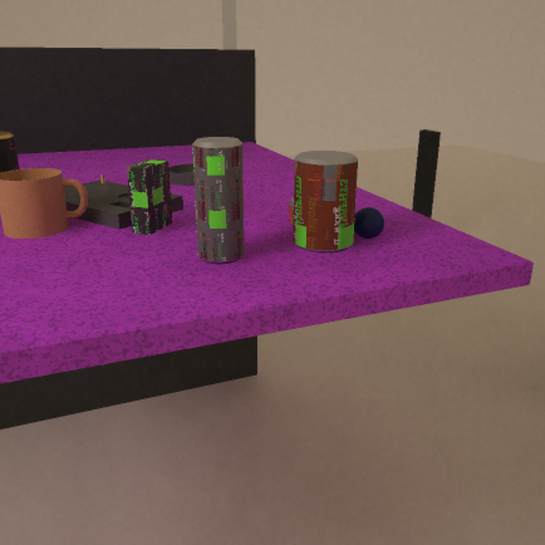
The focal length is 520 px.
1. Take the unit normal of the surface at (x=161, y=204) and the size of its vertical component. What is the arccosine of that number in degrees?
90
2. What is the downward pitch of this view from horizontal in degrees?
23
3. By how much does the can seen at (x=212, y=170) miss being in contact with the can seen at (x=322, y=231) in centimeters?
6.6
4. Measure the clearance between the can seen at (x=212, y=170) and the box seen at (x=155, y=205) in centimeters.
9.9
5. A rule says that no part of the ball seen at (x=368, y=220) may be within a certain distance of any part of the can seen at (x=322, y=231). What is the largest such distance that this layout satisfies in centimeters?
0.7
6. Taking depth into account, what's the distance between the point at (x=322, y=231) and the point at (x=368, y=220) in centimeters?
7.5
